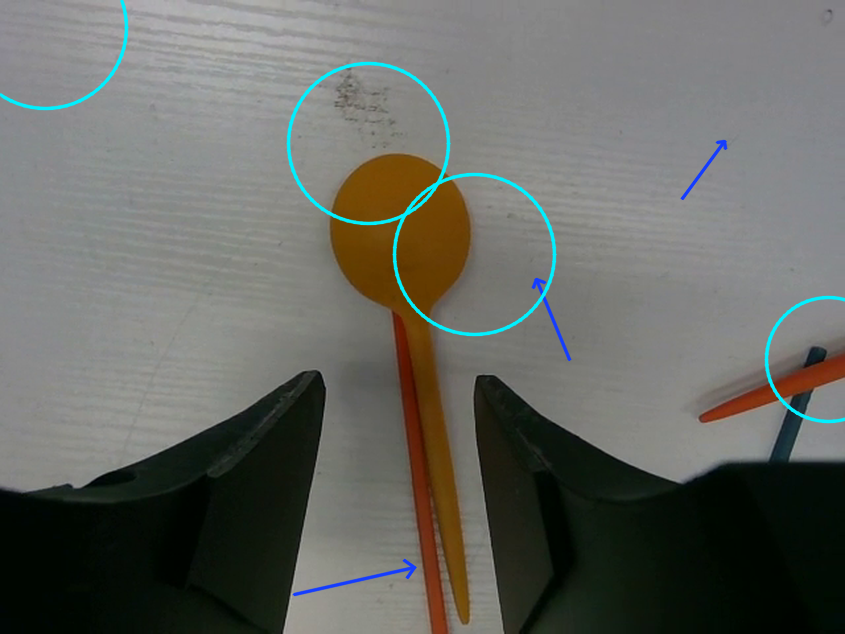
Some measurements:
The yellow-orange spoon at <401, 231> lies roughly 44 mm from the fingertips.
